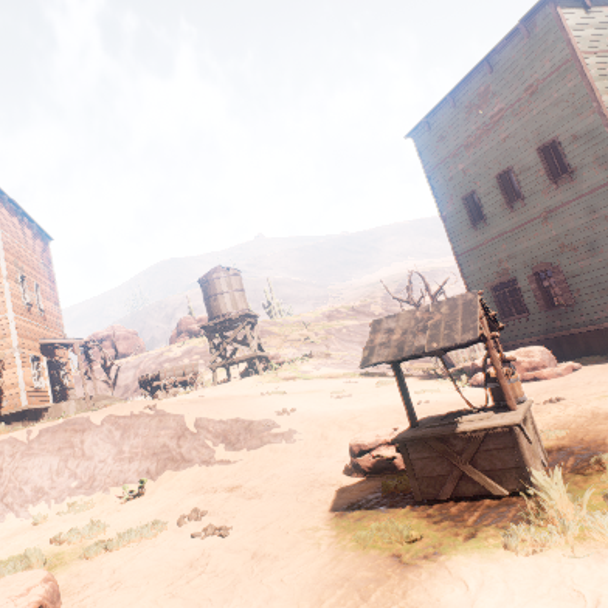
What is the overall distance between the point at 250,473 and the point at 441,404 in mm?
5815

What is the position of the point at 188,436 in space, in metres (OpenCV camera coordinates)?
(-3.39, 3.78, 14.14)

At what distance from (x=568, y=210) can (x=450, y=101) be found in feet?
21.9

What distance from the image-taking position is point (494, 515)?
18.7 feet

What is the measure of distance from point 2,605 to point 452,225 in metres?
20.8

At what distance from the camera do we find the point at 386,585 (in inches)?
181

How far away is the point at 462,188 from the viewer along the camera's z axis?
21.4 m

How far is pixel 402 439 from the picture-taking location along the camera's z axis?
6601mm

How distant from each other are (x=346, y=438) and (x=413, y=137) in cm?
1603

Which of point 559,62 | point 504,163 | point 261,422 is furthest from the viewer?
point 504,163

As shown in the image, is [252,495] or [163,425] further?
[163,425]

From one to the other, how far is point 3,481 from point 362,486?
11.0m

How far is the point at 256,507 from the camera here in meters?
8.28

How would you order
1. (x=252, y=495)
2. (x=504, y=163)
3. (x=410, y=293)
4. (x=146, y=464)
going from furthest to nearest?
1. (x=410, y=293)
2. (x=504, y=163)
3. (x=146, y=464)
4. (x=252, y=495)

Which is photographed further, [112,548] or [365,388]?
[365,388]

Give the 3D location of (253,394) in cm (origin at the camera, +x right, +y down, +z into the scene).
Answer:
(-223, 374, 2078)

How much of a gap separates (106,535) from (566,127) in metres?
17.3

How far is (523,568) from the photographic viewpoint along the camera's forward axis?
4389 millimetres

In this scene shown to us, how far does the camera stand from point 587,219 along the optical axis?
55.7ft

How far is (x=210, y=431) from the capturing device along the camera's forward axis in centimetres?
1423

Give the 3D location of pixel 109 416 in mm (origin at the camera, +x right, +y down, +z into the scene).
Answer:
(-6182, 3527, 15126)

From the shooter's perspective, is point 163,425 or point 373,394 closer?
point 163,425

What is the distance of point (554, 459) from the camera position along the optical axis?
23.8ft
